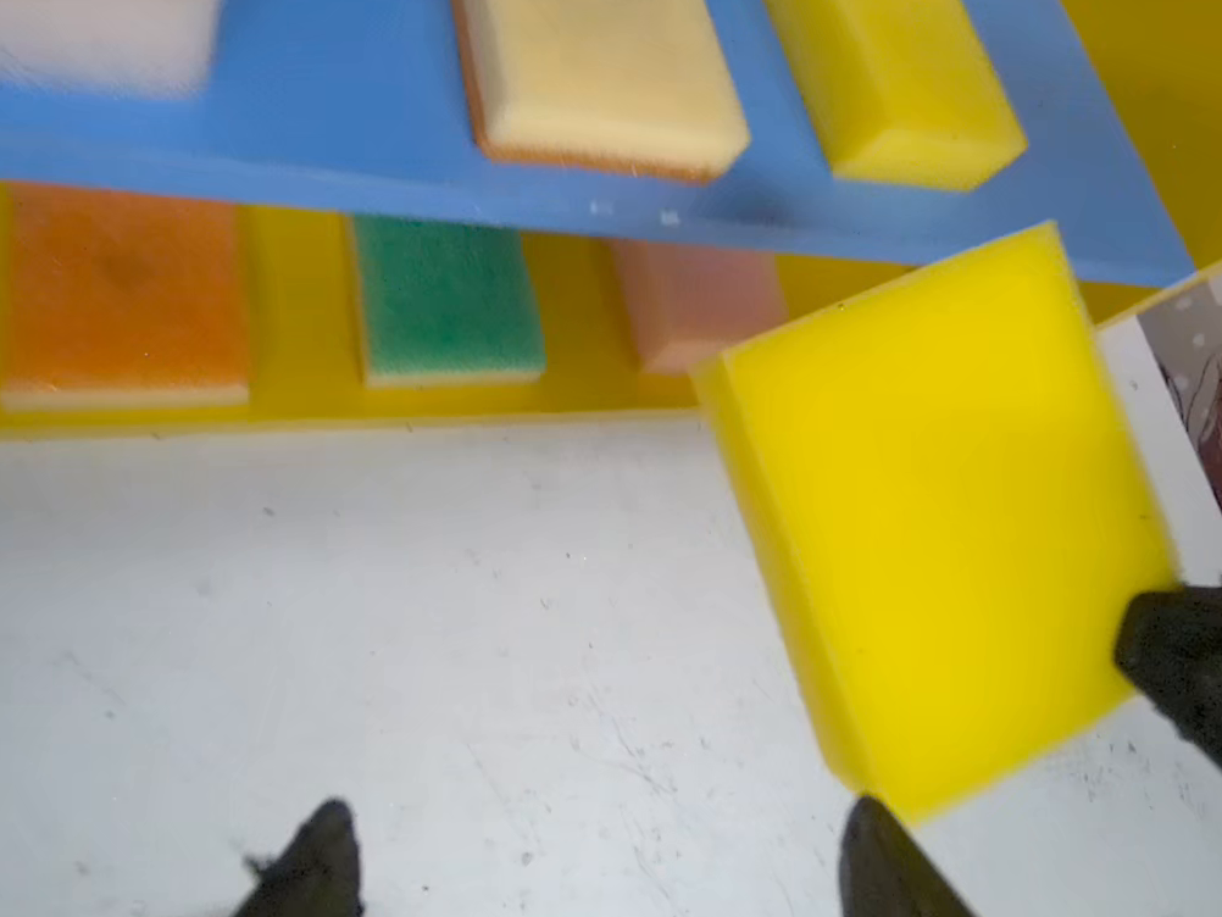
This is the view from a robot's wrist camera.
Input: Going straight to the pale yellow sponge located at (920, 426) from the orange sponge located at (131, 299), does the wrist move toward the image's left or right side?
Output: right
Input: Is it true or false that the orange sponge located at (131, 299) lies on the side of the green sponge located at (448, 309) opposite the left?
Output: false
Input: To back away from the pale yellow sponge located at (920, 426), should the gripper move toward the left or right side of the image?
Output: left
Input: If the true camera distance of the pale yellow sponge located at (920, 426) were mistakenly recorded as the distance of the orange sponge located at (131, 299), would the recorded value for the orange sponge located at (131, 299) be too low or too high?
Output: too low
